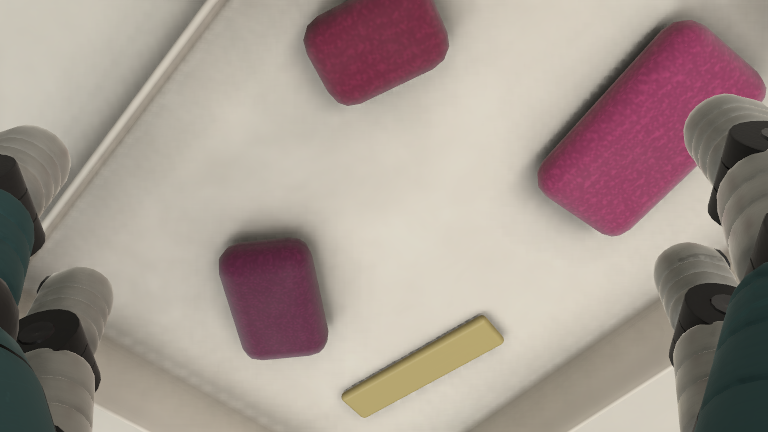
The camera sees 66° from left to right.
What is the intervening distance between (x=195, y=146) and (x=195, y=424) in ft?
0.67

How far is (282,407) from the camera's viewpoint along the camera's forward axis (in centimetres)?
46.1

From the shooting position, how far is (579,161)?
1.071 ft

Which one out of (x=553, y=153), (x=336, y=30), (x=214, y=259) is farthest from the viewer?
(x=214, y=259)

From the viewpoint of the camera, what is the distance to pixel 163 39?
322 millimetres

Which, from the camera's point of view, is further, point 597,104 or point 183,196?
point 183,196

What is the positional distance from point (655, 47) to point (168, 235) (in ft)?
1.00

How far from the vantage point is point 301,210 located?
0.37m

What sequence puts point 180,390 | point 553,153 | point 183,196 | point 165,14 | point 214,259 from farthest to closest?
point 180,390, point 214,259, point 183,196, point 553,153, point 165,14

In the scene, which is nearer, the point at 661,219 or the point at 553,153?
the point at 553,153

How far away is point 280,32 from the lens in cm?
31.7

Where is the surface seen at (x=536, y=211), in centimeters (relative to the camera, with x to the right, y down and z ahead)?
(9.7, -0.3, 37.5)

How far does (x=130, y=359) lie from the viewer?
1.373 ft

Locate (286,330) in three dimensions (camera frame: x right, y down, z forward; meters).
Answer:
(-0.063, 0.074, 0.382)

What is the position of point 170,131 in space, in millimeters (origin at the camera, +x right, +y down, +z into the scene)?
(-124, -49, 344)

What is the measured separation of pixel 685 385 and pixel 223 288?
0.31m

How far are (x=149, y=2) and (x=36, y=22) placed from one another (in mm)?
63

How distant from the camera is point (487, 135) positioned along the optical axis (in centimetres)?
34.8

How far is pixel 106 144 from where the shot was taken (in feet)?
0.94

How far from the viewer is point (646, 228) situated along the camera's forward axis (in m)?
0.38

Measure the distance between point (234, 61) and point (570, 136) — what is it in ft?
0.63

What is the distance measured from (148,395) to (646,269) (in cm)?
35.2

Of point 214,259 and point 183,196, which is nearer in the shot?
point 183,196
